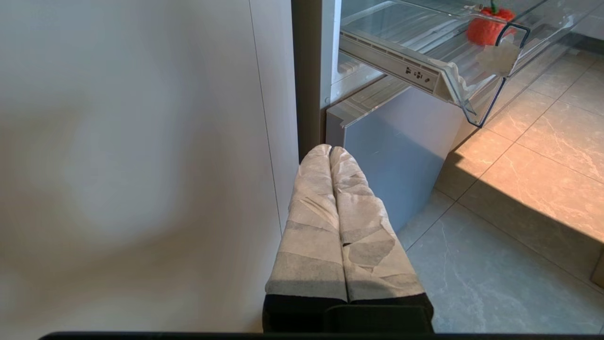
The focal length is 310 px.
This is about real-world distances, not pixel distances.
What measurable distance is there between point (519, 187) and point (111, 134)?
1.606 m

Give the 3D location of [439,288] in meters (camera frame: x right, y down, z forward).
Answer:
(0.508, 0.416, 1.113)

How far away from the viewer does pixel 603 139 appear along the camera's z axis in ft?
5.189

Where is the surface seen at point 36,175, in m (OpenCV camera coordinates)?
(-0.265, 0.002, 0.312)

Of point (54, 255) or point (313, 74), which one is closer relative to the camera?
point (54, 255)

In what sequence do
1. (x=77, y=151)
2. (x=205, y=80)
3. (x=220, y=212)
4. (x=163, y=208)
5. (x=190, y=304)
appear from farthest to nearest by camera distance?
1. (x=190, y=304)
2. (x=220, y=212)
3. (x=163, y=208)
4. (x=205, y=80)
5. (x=77, y=151)

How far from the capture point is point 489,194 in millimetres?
1374

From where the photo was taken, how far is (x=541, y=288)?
3.623ft

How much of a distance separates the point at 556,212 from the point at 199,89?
1.557 m

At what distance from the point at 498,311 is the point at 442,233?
324 millimetres

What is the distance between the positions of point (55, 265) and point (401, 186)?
2.694 ft

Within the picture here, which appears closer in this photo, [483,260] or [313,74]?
[313,74]

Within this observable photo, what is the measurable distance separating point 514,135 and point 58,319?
1928 mm

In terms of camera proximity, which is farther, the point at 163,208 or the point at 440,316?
the point at 440,316

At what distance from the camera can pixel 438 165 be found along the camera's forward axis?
109.3 centimetres

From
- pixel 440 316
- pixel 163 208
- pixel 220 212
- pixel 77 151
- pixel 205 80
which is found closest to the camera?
pixel 77 151

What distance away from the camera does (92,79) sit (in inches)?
11.74

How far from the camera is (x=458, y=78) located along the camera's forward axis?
1.416 ft

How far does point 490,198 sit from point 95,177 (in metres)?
1.481

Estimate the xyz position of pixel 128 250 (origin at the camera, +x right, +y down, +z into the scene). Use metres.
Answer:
(-0.250, 0.112, 0.450)

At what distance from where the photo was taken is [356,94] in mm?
582

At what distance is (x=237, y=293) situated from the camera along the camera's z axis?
766mm

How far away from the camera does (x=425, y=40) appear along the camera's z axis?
2.014ft
